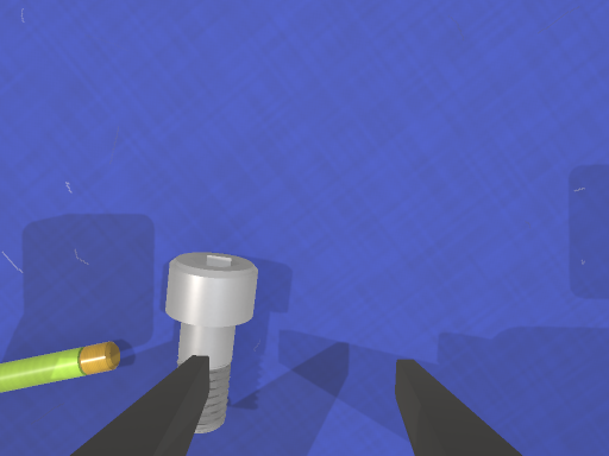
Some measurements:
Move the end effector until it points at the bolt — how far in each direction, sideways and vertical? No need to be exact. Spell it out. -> Left by twenty-four millimetres / up by thirteen millimetres
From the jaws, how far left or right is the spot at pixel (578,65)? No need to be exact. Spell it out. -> Right by eighty-one millimetres
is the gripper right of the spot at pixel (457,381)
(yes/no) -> No
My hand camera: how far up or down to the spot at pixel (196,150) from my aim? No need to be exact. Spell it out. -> Up by fifty-six millimetres
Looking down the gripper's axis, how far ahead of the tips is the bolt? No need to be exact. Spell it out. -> Six millimetres
